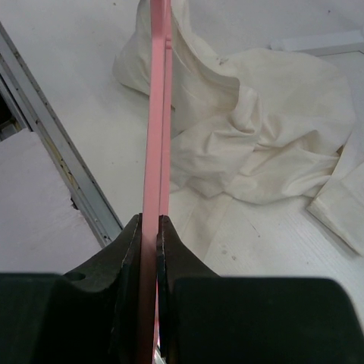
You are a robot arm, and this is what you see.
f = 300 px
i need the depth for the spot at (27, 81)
Roughly 20.7 inches.
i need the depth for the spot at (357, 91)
Roughly 20.2 inches.
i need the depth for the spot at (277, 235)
Roughly 16.9 inches.
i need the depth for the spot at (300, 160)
Roughly 16.1 inches.
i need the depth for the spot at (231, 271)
Roughly 16.2 inches.
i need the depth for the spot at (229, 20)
Roughly 22.2 inches.
